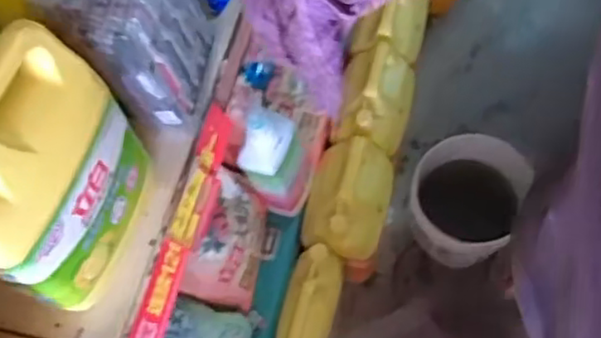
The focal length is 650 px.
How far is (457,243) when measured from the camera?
1.085 metres

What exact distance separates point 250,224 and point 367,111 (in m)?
0.275

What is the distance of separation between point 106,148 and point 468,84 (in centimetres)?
97.9

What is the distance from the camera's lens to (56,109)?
55.1cm

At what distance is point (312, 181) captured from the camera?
3.592 feet

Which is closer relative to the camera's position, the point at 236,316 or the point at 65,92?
the point at 65,92

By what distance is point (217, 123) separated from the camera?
787 mm

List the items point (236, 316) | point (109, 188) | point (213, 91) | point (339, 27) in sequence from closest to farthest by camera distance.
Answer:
point (339, 27)
point (109, 188)
point (213, 91)
point (236, 316)

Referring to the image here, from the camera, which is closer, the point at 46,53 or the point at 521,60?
the point at 46,53

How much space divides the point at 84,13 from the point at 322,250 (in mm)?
534

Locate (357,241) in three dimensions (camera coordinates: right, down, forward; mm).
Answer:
(94, 118, 1053)

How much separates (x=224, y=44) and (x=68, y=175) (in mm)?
303

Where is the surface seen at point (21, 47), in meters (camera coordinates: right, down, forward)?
(-0.205, -0.090, 0.514)

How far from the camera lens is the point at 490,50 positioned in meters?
1.365

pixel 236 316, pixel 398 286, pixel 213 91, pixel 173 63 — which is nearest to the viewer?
pixel 173 63

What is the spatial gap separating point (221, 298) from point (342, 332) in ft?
0.904

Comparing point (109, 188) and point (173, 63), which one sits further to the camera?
point (173, 63)

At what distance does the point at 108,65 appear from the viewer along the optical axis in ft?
2.087

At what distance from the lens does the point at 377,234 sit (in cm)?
108.0

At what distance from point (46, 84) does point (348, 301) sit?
77.2 cm

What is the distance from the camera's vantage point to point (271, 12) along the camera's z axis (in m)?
0.495

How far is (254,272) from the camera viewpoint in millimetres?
1022

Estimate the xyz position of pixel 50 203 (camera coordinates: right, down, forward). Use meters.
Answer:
(-0.199, 0.028, 0.552)
